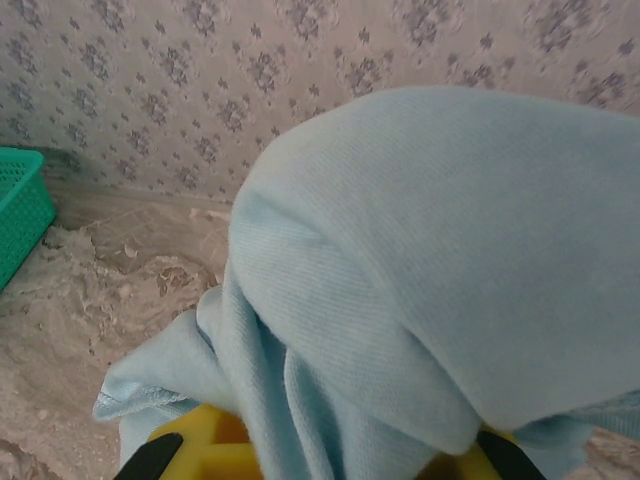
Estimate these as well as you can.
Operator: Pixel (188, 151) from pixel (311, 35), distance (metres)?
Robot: approximately 0.275 metres
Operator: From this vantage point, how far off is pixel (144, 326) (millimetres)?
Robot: approximately 515 millimetres
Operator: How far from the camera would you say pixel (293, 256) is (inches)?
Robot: approximately 2.5 inches
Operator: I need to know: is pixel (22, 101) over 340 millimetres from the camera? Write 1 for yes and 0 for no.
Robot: 1
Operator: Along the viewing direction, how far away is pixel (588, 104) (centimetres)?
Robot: approximately 38.5 centimetres
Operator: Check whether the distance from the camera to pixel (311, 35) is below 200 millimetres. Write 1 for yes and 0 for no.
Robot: 0
